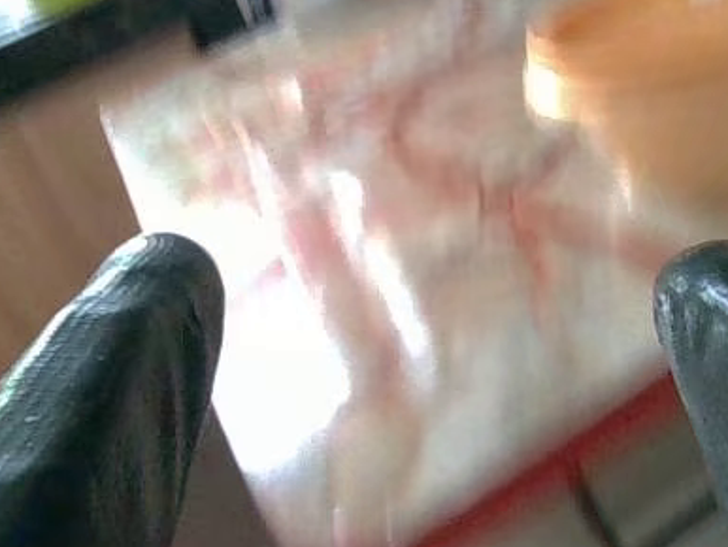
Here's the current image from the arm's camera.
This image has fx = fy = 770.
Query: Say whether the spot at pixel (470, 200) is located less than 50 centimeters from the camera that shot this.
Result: yes
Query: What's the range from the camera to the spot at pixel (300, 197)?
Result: 41.3 centimeters
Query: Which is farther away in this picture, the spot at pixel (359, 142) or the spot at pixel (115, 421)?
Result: the spot at pixel (359, 142)
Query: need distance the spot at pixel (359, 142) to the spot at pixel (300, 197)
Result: 6.4 centimeters
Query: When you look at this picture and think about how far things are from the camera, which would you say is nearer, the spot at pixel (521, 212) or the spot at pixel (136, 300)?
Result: the spot at pixel (136, 300)
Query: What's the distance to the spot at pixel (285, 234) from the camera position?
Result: 37.7 centimeters
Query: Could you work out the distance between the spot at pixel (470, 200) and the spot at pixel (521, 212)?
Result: 3.1 centimeters
